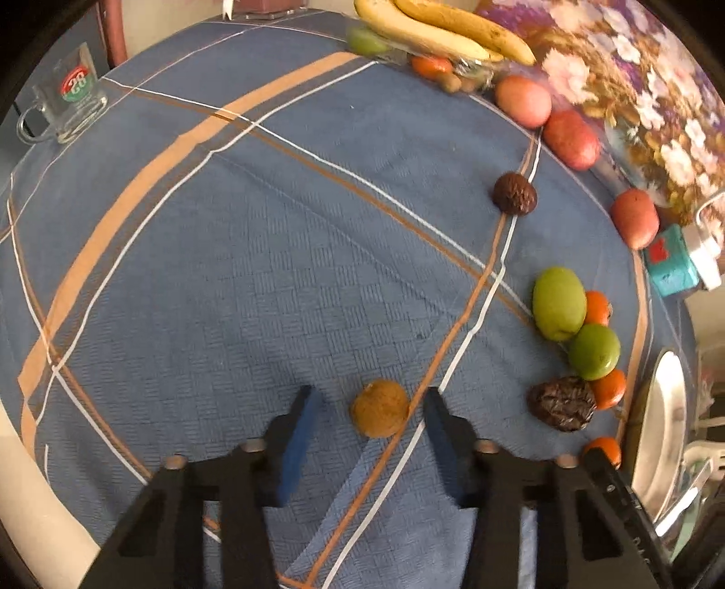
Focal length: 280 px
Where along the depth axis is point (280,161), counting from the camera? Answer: Looks like 14.6 cm.
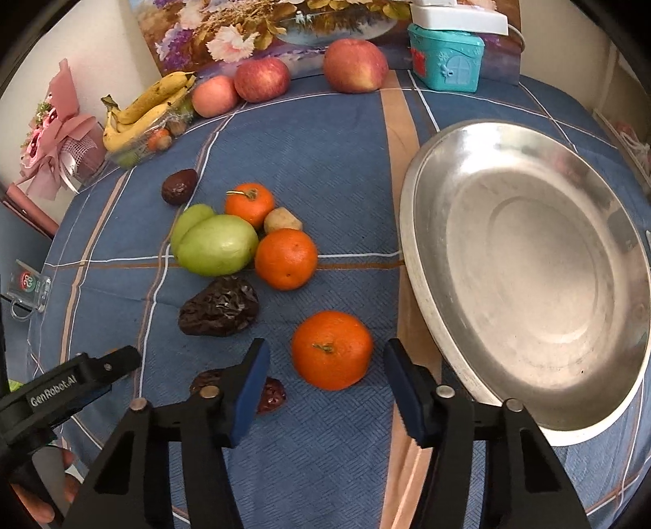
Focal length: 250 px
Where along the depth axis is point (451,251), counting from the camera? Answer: Looks like 13.4 cm.
